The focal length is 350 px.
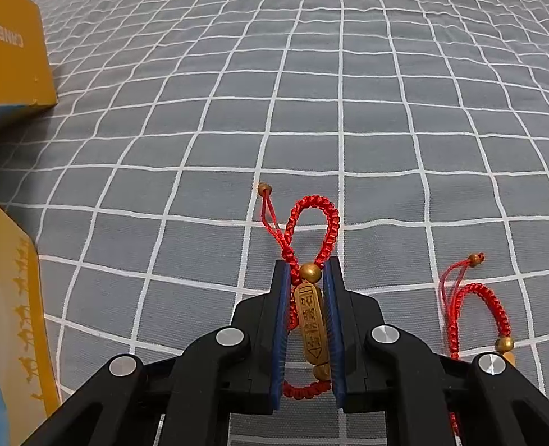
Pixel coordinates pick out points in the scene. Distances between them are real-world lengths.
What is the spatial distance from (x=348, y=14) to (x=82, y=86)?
298mm

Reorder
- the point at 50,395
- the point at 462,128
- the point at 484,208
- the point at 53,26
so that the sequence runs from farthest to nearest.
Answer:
the point at 53,26
the point at 462,128
the point at 484,208
the point at 50,395

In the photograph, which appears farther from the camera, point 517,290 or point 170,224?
point 170,224

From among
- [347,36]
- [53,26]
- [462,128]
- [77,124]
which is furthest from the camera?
[53,26]

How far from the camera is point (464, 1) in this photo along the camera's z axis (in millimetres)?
339

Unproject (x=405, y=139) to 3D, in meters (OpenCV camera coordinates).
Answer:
(0.086, -0.054, 0.211)

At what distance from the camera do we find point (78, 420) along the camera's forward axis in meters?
0.052

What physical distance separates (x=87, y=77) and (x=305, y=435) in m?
0.370

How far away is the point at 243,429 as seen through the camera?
0.131 meters

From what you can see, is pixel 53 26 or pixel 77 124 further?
pixel 53 26

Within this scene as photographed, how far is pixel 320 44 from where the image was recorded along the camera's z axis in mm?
288

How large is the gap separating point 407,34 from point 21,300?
0.389 metres

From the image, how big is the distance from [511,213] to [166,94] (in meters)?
0.270

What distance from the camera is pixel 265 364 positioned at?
0.236ft

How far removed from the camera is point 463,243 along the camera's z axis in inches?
6.52

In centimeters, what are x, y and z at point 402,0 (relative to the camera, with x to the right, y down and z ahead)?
(15.4, -27.1, 33.8)

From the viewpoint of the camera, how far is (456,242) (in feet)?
0.546

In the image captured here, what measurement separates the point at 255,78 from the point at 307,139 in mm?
87

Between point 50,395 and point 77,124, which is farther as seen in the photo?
point 77,124

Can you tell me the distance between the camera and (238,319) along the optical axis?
0.294 ft

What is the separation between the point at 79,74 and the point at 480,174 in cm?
39.6

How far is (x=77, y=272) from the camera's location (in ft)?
0.585

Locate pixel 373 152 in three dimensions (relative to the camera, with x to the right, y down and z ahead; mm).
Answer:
(62, -44, 207)
